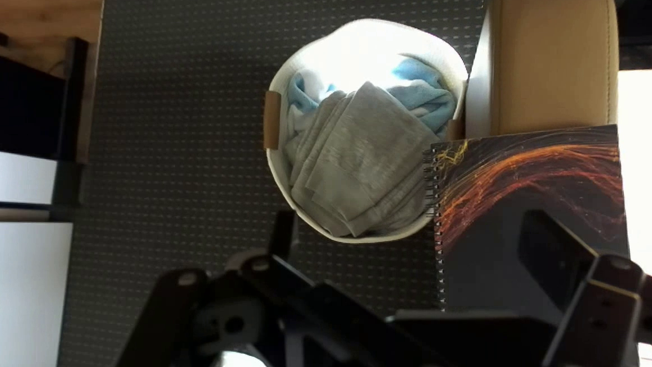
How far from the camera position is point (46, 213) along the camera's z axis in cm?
126.4

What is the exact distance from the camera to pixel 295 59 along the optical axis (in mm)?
821

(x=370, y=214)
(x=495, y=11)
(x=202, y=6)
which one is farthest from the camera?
(x=202, y=6)

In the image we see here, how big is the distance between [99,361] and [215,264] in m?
0.484

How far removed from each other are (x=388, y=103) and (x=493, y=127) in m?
0.417

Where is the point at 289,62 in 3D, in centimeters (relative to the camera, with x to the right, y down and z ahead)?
(-7.2, -24.1, 82.0)

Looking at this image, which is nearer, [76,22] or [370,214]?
[370,214]

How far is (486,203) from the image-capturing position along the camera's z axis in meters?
0.356

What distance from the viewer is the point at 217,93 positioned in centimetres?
122.0

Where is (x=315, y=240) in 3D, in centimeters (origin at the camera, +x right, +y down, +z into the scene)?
(-2.9, 15.3, 110.7)

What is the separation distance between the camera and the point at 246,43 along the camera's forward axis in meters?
1.210

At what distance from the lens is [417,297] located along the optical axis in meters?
1.018

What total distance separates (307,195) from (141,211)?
697 mm

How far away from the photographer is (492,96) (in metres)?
0.375

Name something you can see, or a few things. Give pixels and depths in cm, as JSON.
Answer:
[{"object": "white basket", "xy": [276, 168], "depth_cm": 81.0}, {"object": "armrest", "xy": [556, 60], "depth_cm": 35.7}]

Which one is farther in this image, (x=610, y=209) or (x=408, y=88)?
(x=408, y=88)

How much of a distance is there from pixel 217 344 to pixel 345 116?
0.681 meters

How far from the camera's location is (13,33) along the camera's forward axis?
147.2 cm
